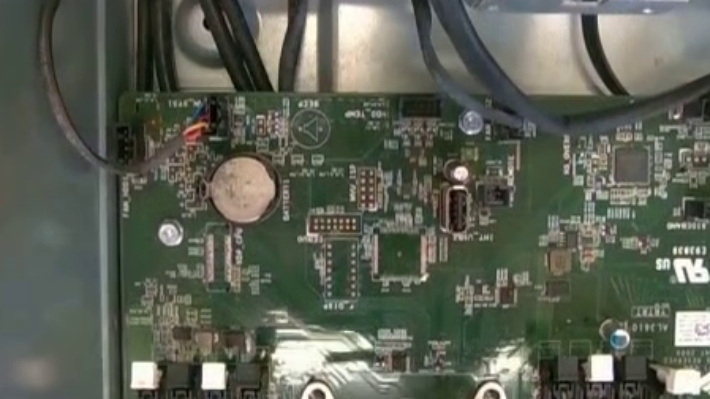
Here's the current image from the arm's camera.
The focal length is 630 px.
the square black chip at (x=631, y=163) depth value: 20 centimetres.
